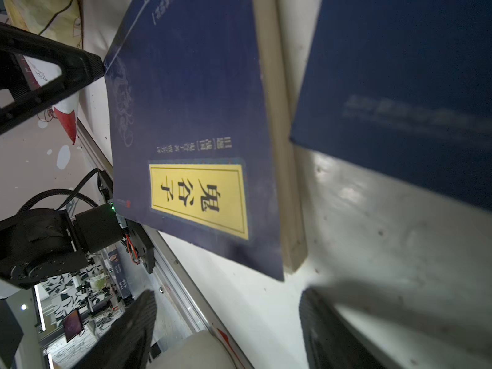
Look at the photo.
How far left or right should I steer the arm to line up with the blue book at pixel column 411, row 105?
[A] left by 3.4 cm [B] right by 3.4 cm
[B] right by 3.4 cm
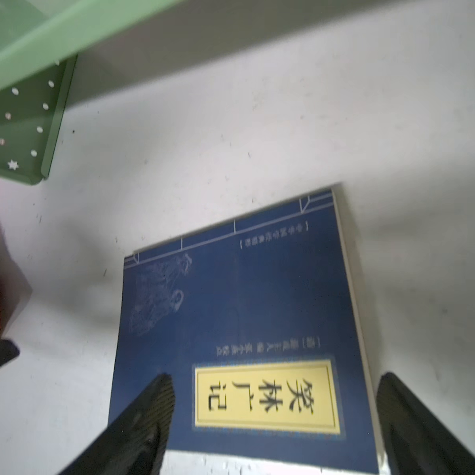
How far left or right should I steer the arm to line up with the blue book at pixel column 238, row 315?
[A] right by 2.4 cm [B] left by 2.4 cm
[B] left by 2.4 cm
